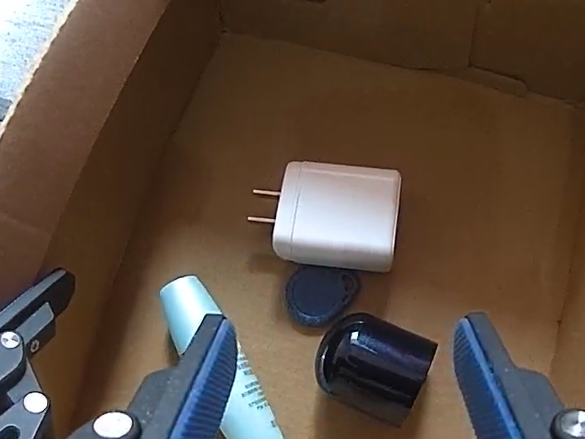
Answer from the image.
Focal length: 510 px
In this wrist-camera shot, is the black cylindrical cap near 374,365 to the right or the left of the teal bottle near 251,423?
right
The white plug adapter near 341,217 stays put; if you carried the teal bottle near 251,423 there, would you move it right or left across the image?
right
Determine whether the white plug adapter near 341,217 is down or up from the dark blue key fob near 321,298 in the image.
up
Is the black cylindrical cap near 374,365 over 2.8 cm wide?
yes
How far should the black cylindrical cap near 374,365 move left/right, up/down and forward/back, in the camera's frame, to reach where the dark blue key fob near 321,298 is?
2.2 cm left; 1.7 cm up; 4.0 cm forward
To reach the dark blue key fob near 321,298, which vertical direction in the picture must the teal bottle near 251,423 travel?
up
